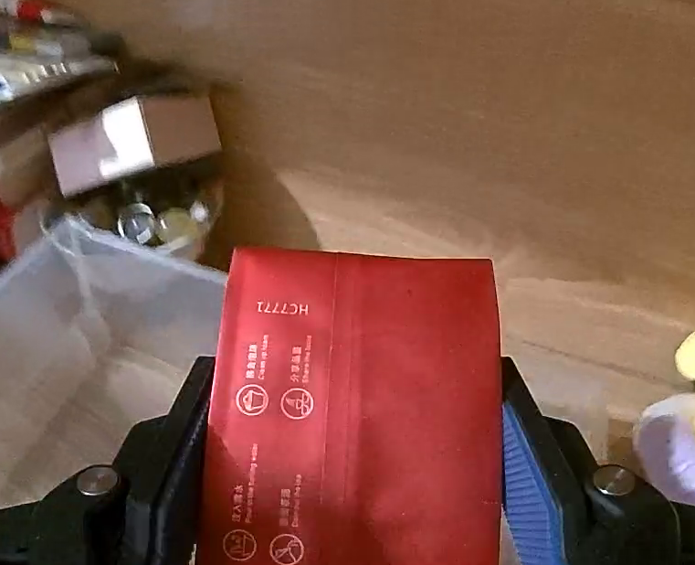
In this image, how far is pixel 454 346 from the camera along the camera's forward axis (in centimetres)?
10.4

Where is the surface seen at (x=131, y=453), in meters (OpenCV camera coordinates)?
(-0.036, 0.029, 0.086)

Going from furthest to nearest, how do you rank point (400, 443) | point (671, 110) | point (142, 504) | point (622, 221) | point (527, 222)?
point (527, 222) > point (622, 221) > point (671, 110) > point (400, 443) > point (142, 504)

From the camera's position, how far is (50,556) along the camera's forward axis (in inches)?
2.43

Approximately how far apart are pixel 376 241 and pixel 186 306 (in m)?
0.125

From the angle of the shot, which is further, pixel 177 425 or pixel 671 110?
pixel 671 110

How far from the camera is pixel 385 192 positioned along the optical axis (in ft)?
1.010

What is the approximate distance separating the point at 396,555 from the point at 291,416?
0.100 ft

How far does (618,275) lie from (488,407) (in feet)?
0.728

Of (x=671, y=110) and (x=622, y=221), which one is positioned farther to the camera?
(x=622, y=221)

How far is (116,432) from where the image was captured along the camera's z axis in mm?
253

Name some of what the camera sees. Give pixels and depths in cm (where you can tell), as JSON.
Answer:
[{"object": "red pouch", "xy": [350, 506], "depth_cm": 9.0}, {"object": "clear bin", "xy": [29, 350]}]

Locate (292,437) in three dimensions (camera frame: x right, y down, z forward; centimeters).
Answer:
(-0.9, 2.7, 9.6)

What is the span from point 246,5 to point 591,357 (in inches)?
11.15

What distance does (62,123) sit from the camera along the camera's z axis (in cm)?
25.5

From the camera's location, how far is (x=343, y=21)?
259 mm

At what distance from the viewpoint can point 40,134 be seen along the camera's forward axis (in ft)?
0.902

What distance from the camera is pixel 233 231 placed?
364mm
